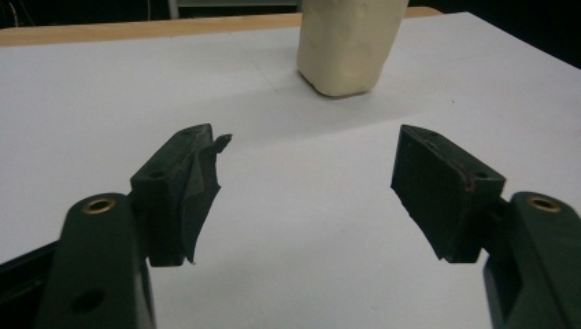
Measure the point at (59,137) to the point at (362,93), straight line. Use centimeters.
30.2 centimetres

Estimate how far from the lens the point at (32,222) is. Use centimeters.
18.8 centimetres

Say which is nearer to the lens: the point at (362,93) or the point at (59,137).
The point at (59,137)

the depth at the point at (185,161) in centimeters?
8.5 centimetres

